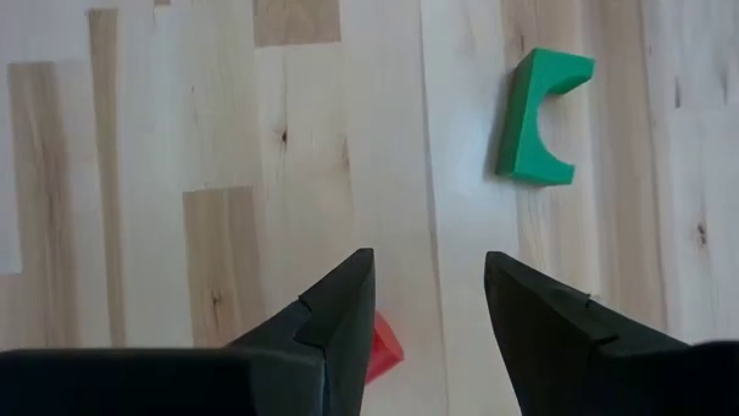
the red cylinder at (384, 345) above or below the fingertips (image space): Below.
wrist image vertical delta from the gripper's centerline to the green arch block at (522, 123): 0.9 inches up.
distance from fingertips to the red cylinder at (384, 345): 3.6 inches.
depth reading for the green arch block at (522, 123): 7.2 inches.
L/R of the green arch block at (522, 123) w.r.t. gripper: Right.
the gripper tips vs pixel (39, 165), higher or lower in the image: Lower.
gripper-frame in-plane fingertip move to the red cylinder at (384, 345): 0.7 inches left and 2.9 inches down.
